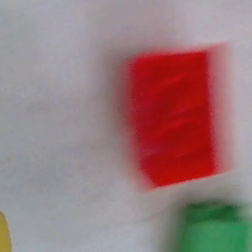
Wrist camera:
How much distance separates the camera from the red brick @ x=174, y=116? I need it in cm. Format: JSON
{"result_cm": 14.1}
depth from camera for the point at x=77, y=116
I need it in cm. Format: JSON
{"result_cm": 15.3}
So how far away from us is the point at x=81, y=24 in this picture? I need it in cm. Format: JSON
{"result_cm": 14.6}
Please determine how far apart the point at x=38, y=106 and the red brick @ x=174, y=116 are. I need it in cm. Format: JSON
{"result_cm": 4.9}
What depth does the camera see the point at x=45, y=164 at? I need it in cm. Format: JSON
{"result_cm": 15.2}
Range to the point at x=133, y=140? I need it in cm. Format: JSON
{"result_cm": 14.7}
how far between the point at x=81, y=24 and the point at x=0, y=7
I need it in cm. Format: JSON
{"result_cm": 2.9}
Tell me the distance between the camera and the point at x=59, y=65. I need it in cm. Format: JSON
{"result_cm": 14.7}
